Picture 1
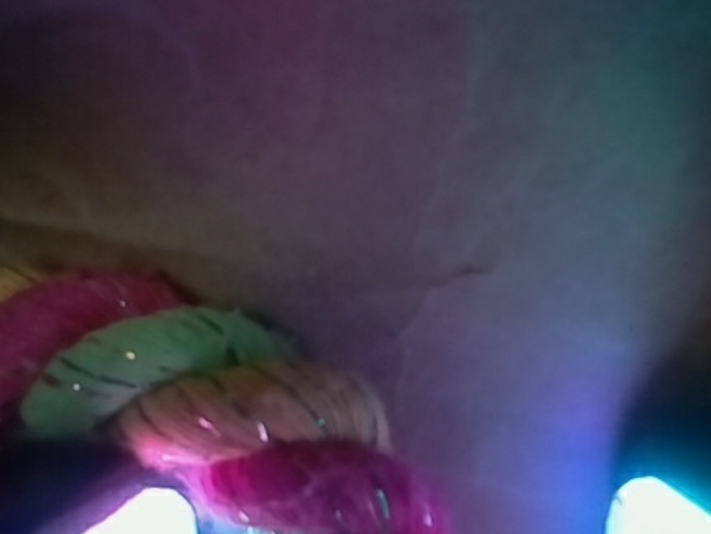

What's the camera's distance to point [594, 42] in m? 0.080 meters.
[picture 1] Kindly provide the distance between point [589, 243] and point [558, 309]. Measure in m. 0.012 meters.
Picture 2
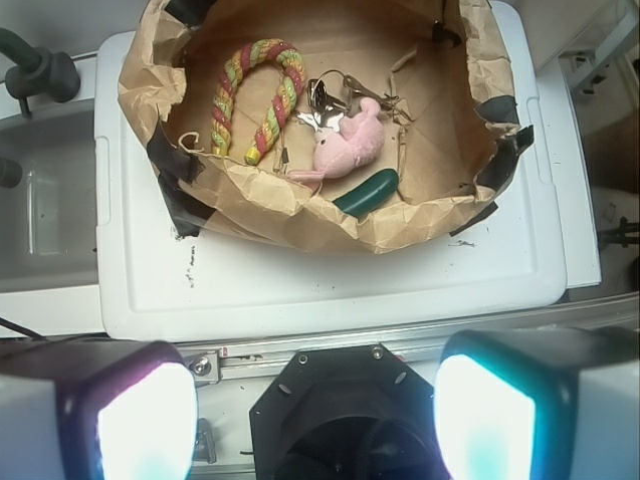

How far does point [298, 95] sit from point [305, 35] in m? 0.066 meters.
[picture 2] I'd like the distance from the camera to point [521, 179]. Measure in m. 0.332 meters.
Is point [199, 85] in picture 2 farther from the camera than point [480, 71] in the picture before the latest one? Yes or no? Yes.
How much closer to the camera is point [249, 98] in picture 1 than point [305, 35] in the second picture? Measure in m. 0.230 meters.
